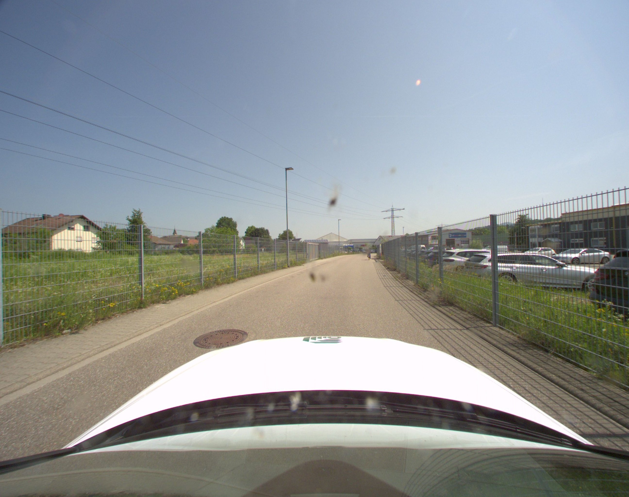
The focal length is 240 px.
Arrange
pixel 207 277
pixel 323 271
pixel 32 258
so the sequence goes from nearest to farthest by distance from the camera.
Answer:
pixel 207 277, pixel 323 271, pixel 32 258

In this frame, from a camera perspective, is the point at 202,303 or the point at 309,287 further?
the point at 309,287

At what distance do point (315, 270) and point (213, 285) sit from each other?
770cm

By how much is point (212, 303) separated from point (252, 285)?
315cm

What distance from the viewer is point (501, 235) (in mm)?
4180

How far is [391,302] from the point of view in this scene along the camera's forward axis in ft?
21.2

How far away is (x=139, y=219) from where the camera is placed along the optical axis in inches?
2005

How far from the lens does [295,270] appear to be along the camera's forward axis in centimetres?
1550

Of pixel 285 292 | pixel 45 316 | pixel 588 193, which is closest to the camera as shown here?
pixel 588 193

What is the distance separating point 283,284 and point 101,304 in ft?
19.2

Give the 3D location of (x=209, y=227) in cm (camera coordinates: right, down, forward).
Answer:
(-2433, -421, 5245)

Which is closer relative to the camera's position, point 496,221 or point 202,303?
point 496,221

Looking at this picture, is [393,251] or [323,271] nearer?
[323,271]

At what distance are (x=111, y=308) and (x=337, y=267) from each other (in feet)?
46.2

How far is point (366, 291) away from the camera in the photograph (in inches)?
322

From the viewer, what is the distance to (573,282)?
9.52 feet

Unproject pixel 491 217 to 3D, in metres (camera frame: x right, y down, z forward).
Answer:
(3.26, -0.56, 4.45)

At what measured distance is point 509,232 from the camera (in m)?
3.97

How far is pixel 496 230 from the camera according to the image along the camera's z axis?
4.37m

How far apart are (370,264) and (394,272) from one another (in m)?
7.75

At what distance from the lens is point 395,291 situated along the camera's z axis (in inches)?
325

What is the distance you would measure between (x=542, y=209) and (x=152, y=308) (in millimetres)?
8029

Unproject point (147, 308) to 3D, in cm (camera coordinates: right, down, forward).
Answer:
(-424, 150, 582)
